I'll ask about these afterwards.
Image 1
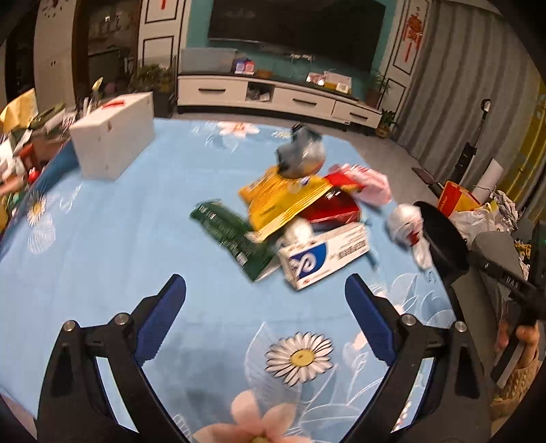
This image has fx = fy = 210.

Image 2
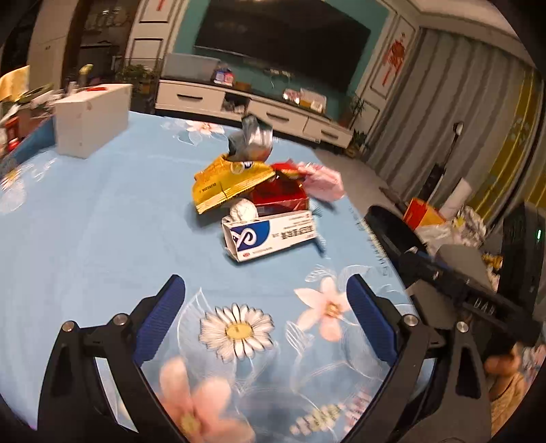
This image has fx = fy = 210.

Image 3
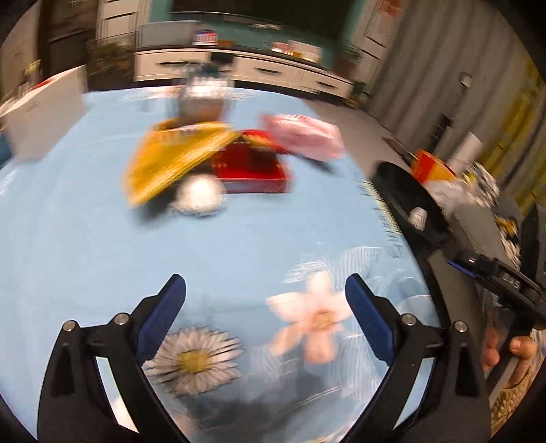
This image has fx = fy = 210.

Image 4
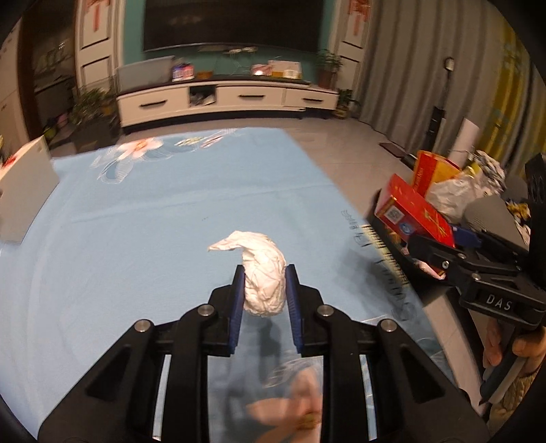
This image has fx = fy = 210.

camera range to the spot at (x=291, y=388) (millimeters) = 132
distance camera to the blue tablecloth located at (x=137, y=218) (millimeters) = 246
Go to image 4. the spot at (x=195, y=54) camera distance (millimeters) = 1341
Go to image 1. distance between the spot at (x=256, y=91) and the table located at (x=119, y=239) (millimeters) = 1793
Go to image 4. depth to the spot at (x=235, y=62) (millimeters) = 1520
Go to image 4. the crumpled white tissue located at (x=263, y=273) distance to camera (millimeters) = 111
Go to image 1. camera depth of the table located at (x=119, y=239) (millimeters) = 235
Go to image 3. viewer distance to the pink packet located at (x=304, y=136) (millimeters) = 287
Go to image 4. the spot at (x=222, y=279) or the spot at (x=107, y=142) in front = spot at (x=222, y=279)
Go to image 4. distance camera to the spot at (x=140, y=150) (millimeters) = 377
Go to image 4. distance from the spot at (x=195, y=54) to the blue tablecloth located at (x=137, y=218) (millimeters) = 1868
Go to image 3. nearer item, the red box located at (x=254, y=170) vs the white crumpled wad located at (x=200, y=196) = white crumpled wad
